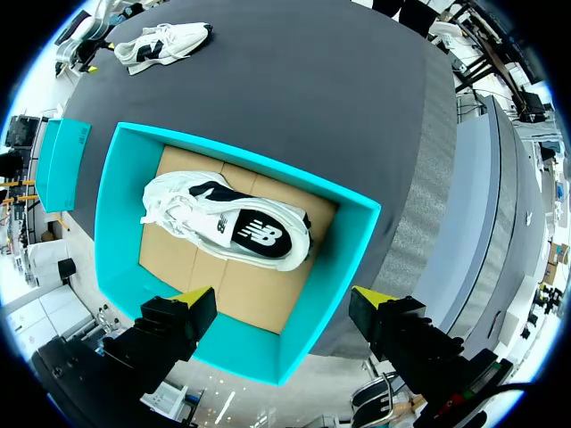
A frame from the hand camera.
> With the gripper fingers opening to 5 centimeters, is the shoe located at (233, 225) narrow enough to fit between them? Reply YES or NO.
NO
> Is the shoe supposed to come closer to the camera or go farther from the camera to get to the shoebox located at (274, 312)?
farther
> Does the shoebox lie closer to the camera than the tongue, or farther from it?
farther
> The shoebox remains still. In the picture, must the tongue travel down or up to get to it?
down
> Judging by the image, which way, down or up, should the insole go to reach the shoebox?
down
